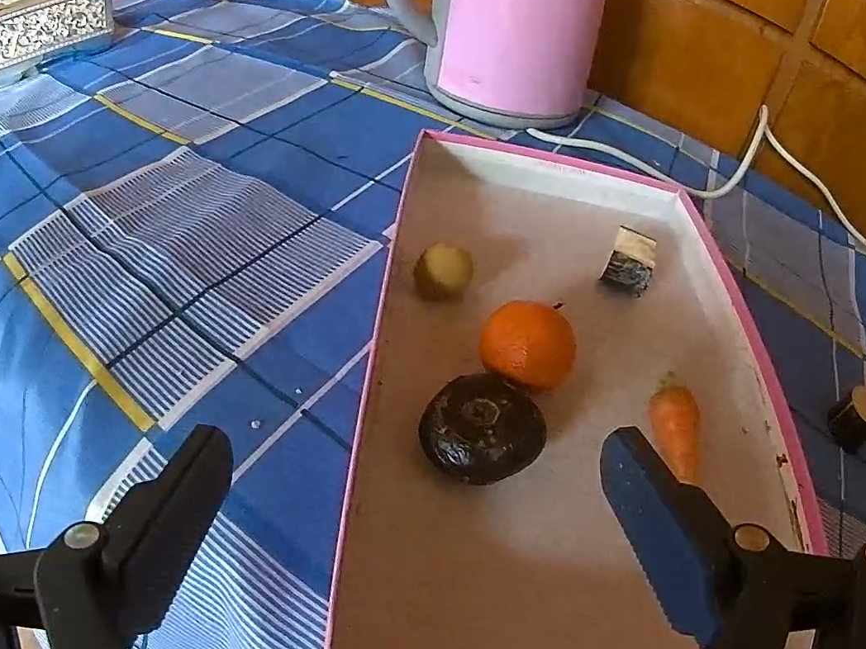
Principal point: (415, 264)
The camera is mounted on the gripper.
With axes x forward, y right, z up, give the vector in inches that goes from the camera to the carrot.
[7.5, 4.3, -2.1]
